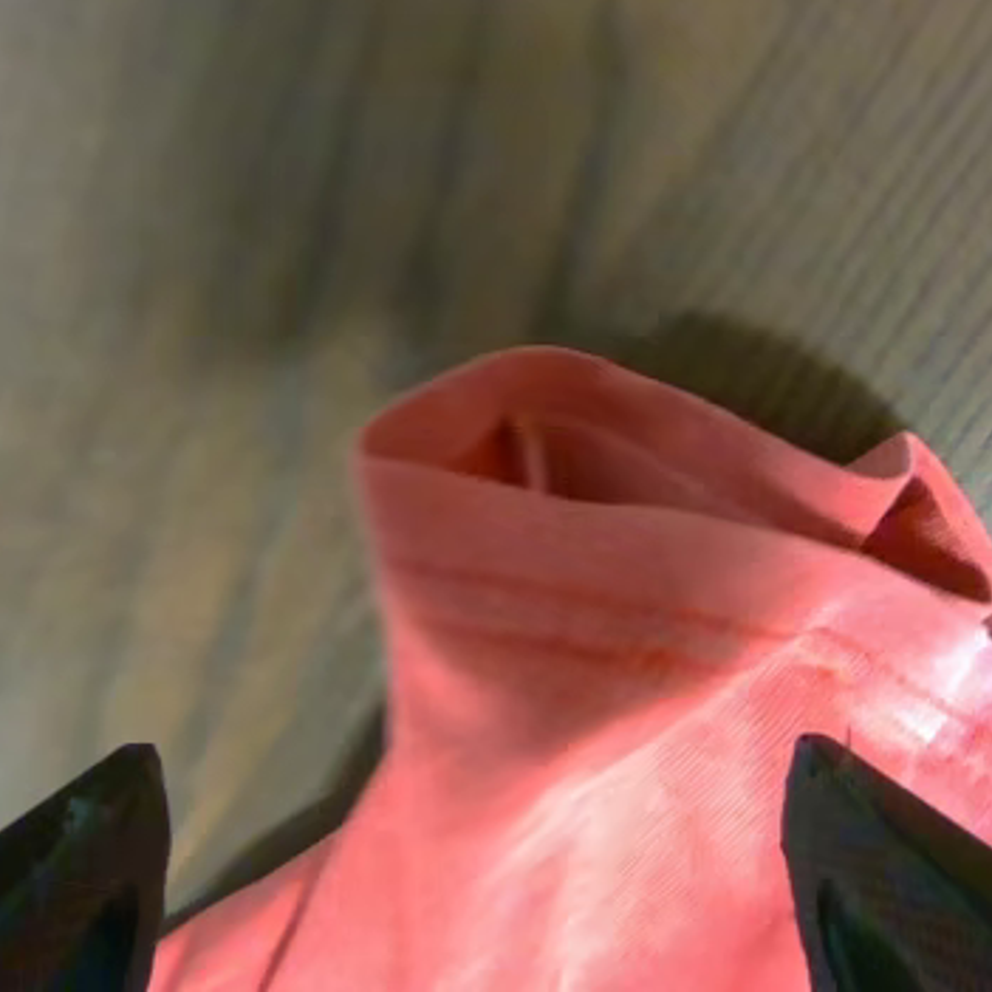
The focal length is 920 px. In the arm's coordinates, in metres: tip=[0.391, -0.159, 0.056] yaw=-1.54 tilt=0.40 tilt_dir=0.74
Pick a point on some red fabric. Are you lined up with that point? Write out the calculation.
Red fabric: at (676, 594)
Where the gripper would land: (565, 645)
Error right in the image ≈ 0.018 m
Error up in the image ≈ 0.010 m
Image right, in the arm's axes = (cos(yaw), sin(yaw)) = (cos(-1.54), sin(-1.54)) = (0.031, -1.000)
Image up, in the arm's axes = (-sin(yaw), cos(yaw)) = (1.000, 0.031)
Move = error right × image right + error up × image up = 0.018 × (0.031, -1.000) + 0.010 × (1.000, 0.031) = (0.011, -0.018) m
Target = tip + move = (0.391, -0.159) + (0.011, -0.018) = (0.402, -0.177) m
Length of the move = √(0.011² + (-0.018)²) = 0.021 m
Lined up (within 0.02 m)? 0.021 ≥ 0.02, so no
